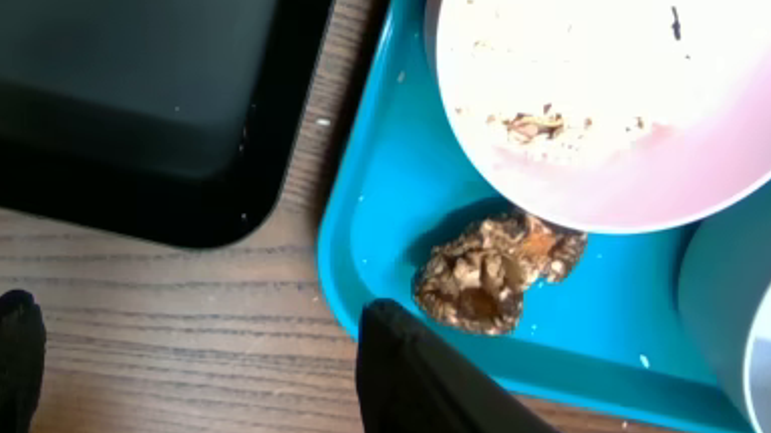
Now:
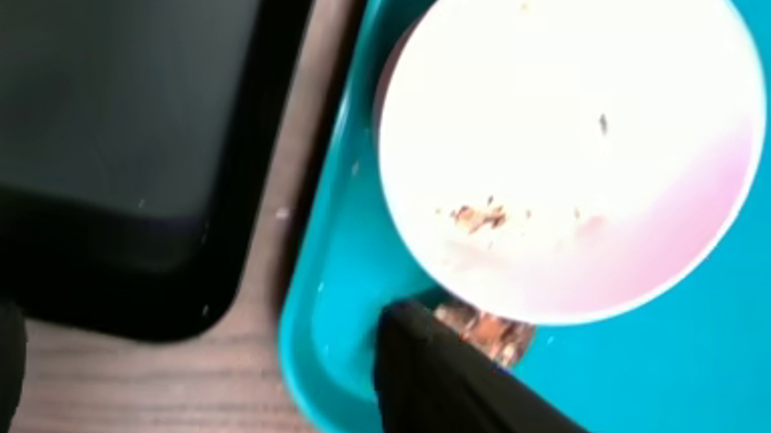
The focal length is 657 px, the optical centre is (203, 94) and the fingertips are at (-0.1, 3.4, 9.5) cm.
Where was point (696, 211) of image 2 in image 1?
out of view
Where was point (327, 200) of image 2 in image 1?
[371, 110]
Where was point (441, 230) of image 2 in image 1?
[494, 139]
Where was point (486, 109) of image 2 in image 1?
[548, 12]
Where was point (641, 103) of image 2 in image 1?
[721, 3]
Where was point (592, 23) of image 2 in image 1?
out of view
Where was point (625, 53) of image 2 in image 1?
out of view
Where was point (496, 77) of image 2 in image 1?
out of view
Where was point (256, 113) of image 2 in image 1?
[297, 29]
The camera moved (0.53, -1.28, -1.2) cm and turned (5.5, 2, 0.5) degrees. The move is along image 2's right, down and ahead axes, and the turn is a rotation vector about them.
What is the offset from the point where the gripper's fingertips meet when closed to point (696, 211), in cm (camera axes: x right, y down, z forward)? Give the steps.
Same point in image 1: out of view, so can't triangulate
Depth by eye: about 21.0 cm
Right of the camera: about 16.0 cm
Down from the camera: about 3.8 cm
From the fingertips = (right, down, depth) - fingertips = (16.0, 3.8, 21.0) - (-0.1, 3.4, 9.5) = (16.1, 0.4, 11.5) cm
Between the fingers? no
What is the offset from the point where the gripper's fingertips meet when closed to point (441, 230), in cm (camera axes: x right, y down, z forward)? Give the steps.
Same point in image 1: (494, 139)
Lens distortion: small
Without the rotation = (494, 139) rotated by (-5.5, -2, -0.5) degrees = (471, 199)
Shift in y = 199 - 230 = -31 px
Pixels from centre = 199 - 94 = 105 px
Depth = (focal length * move down - pixels from centre * move ahead) / shift = (657 * (-1.28) - 105 * (-1.2)) / (-31) = (-840.96 - (-126)) / (-31) = -714.96 / (-31) = 23.1 cm
Right of the camera = (x - centre x) * depth / focal length = (441 - 203) * 23.1 / 657 = 8.4 cm
Down from the camera = (y - centre y) * depth / focal length = (230 - 94) * 23.1 / 657 = 4.8 cm
From the fingertips = (right, down, depth) - fingertips = (8.4, 4.8, 23.1) - (-0.1, 3.4, 9.5) = (8.5, 1.4, 13.6) cm
Between the fingers? no
